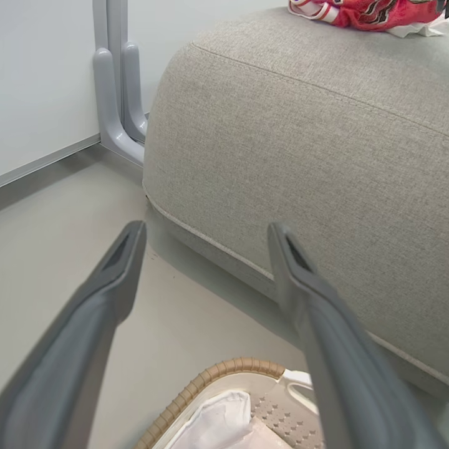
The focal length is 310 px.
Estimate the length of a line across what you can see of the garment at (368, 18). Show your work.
Actual size ≈ 15.5 cm
Edges: (308, 18), (443, 18)
Size in the image = 443 - 308 = 135 px
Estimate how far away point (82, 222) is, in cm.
51.3
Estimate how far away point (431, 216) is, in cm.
23.6
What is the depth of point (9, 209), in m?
0.510
